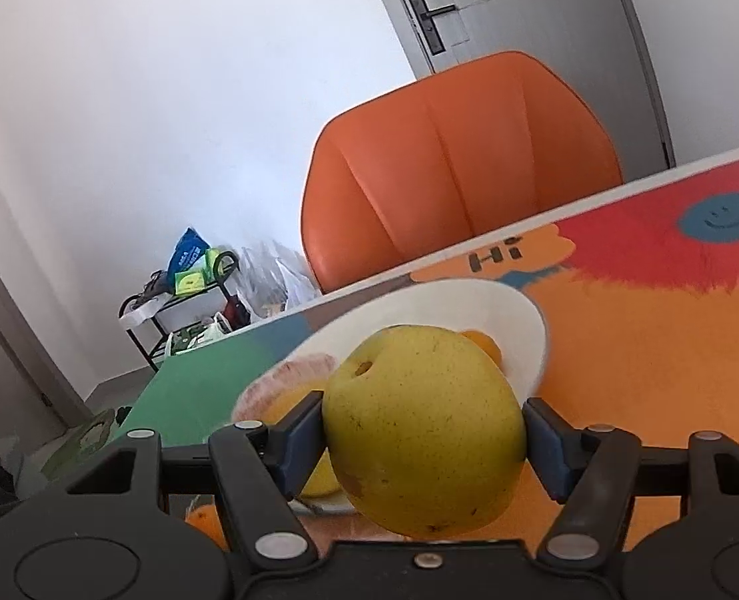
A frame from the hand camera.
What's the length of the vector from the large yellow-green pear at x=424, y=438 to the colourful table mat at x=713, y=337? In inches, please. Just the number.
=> 9.0
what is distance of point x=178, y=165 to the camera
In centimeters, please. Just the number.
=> 195.7
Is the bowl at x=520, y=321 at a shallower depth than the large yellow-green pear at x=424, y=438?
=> no
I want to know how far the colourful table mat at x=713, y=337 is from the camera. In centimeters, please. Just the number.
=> 23.9
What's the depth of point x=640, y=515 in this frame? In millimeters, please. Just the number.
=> 165
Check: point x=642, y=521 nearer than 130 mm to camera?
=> no
